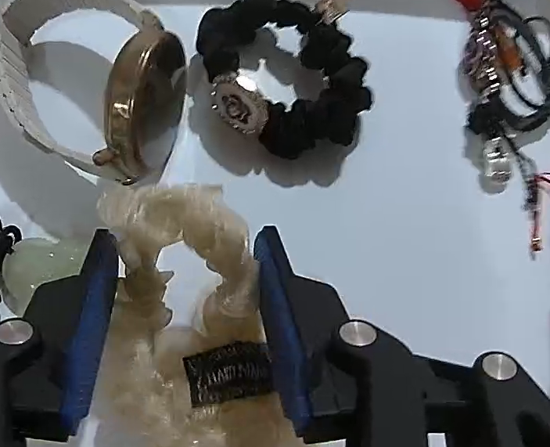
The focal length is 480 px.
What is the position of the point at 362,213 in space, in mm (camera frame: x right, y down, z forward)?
(30, -3, 166)

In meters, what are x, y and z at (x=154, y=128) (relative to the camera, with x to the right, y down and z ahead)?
(-0.035, -0.027, 0.135)

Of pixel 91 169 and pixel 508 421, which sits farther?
pixel 91 169

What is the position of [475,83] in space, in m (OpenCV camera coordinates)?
(0.090, -0.056, 0.194)

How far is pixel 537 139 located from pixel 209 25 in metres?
0.156

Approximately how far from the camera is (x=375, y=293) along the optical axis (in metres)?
0.158

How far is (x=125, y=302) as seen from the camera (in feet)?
0.366

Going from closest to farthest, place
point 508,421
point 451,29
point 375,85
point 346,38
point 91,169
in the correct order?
point 508,421, point 91,169, point 346,38, point 375,85, point 451,29

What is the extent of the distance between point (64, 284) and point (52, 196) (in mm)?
60

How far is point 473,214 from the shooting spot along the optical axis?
17.7 cm

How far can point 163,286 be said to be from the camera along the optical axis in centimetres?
11.3

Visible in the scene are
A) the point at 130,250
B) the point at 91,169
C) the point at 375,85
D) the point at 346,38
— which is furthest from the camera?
the point at 375,85

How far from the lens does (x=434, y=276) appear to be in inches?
6.50

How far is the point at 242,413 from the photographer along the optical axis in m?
0.110

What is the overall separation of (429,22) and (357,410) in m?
0.190

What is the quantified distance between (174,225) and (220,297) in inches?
0.81

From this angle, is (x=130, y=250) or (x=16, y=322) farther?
(x=130, y=250)

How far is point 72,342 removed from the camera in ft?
0.259

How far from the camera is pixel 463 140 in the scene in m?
0.188

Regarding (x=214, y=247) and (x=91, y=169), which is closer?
(x=214, y=247)

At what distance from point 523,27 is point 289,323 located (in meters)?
0.205

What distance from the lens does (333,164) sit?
0.556 ft

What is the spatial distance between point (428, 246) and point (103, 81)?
131 mm
